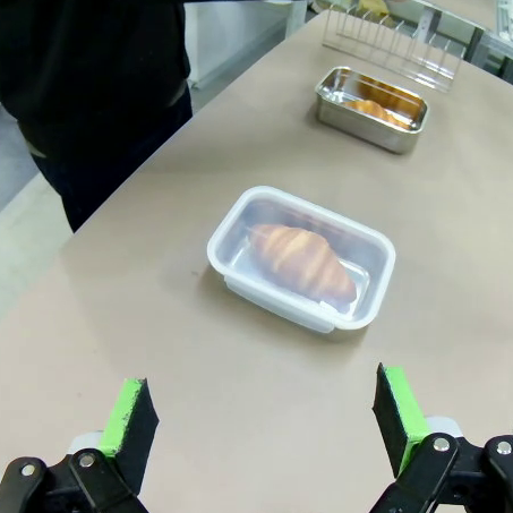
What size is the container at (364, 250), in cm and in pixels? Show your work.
True size ≈ 19.9 cm
Edge pixels: (219, 225), (383, 298)
Size in pixels = sqrt((383 - 219)^2 + (298 - 225)^2) = 180 px
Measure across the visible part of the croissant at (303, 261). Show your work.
True size ≈ 13.2 cm
Edge pixels: (251, 240), (352, 282)
Size in pixels = sqrt((352 - 251)^2 + (282 - 240)^2) = 109 px
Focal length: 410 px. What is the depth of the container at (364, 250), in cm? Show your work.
Depth = focal length * true size / size in pixels = 410 * 19.9 / 180 = 45.3 cm
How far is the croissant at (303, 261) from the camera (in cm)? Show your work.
Depth = focal length * true size / size in pixels = 410 * 13.2 / 109 = 49.7 cm
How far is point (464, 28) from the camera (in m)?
2.601
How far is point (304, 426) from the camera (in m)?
0.391
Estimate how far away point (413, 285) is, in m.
0.493
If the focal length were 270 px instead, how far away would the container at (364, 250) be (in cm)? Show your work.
Depth = focal length * true size / size in pixels = 270 * 19.9 / 180 = 29.9 cm
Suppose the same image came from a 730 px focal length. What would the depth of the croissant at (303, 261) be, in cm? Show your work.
Depth = focal length * true size / size in pixels = 730 * 13.2 / 109 = 88.4 cm
